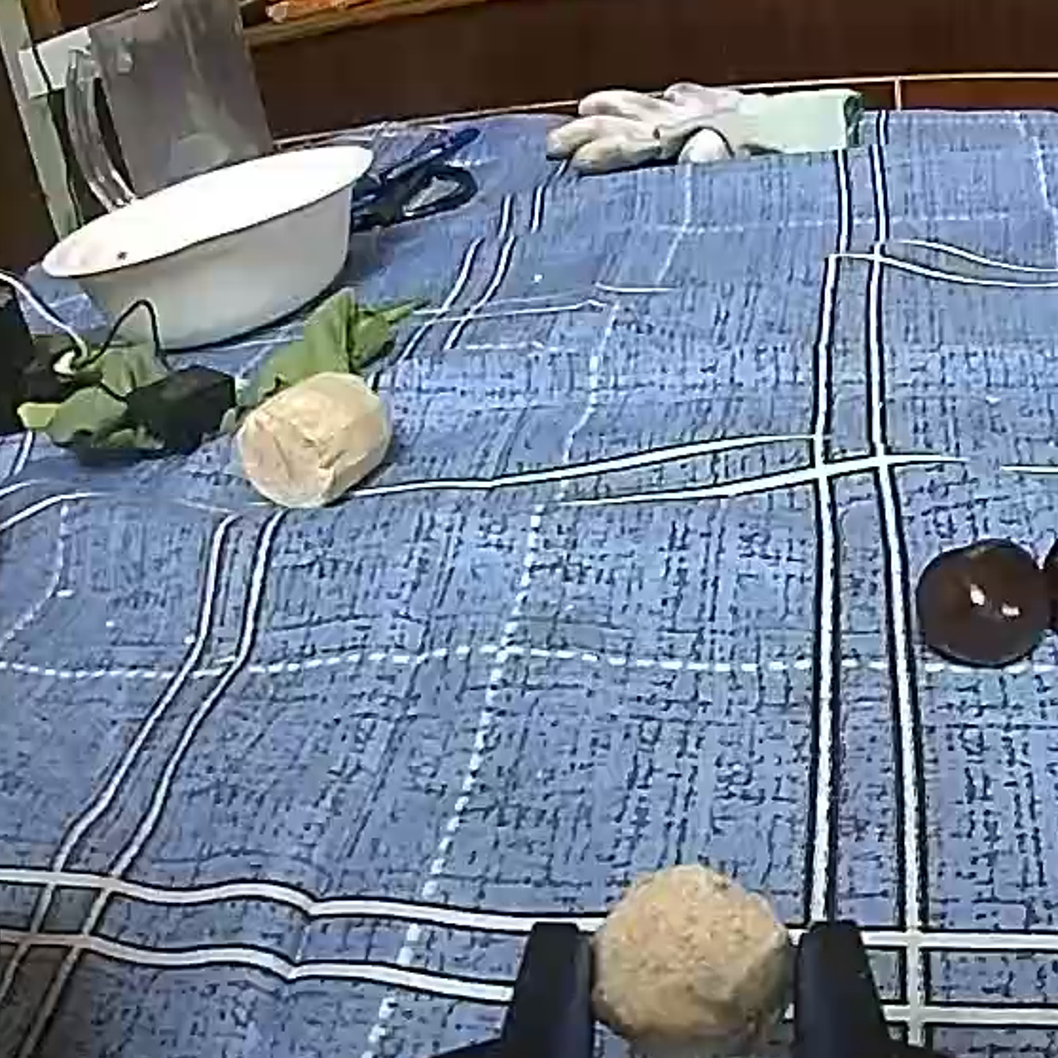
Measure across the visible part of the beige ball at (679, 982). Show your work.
True size ≈ 2.0 cm
Opposite edges: (631, 1045), (752, 891)
Size in pixels = sqrt((752 - 631)^2 + (1045 - 891)^2) = 196 px
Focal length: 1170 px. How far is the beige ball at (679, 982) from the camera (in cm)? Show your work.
Depth = focal length * true size / size in pixels = 1170 * 2.0 / 196 = 11.9 cm
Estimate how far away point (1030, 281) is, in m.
0.39
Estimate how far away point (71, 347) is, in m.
0.43
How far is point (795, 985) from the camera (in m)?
0.11
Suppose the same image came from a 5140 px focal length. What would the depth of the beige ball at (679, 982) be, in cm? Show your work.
Depth = focal length * true size / size in pixels = 5140 * 2.0 / 196 = 52.4 cm
